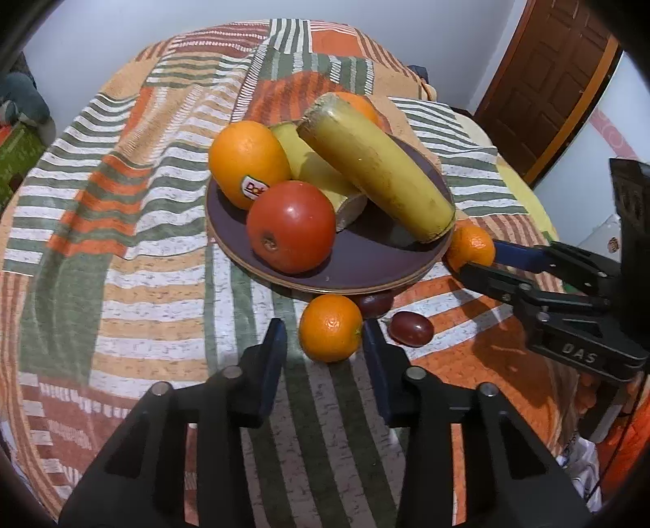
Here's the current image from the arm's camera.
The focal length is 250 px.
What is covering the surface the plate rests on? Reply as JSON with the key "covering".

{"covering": "patterned cloth"}

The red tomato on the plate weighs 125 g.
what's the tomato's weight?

125 g

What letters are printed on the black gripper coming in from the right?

It is marked with the letters CGE.

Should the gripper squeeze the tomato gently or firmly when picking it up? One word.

Gently

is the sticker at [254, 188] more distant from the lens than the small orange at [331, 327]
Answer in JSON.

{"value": true}

